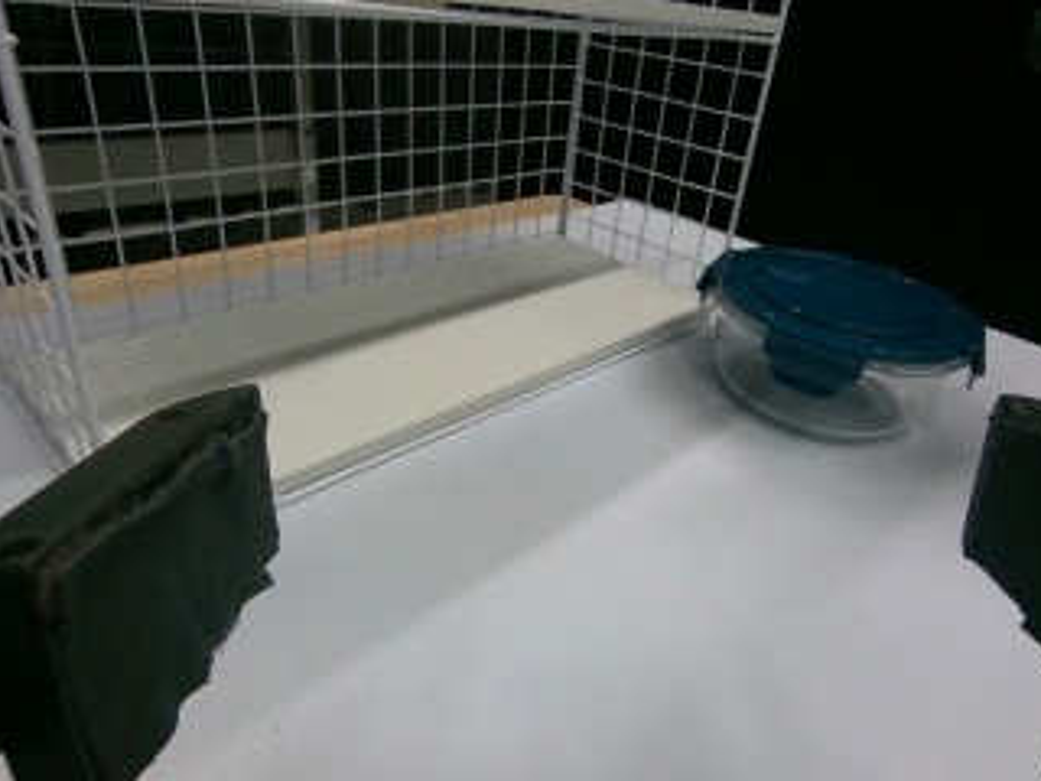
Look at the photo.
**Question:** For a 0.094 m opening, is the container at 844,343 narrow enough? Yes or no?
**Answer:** No.

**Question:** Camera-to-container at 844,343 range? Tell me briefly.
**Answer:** Somewhere near 0.347 m.

